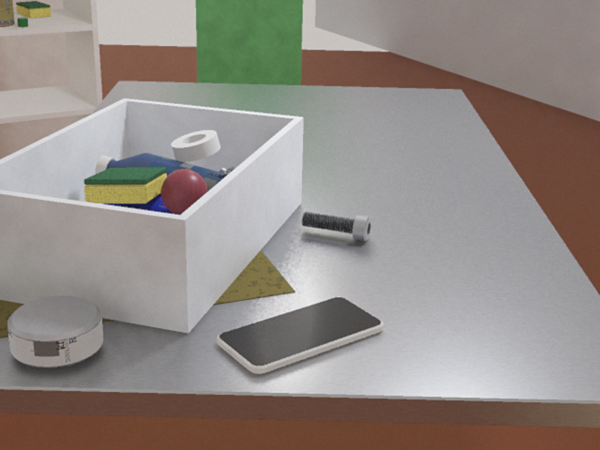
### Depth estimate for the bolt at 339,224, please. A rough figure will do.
1.09 meters

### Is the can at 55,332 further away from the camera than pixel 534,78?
no

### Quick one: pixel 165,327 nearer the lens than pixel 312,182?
yes

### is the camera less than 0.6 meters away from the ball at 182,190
no

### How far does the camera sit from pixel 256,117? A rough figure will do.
1.17 meters

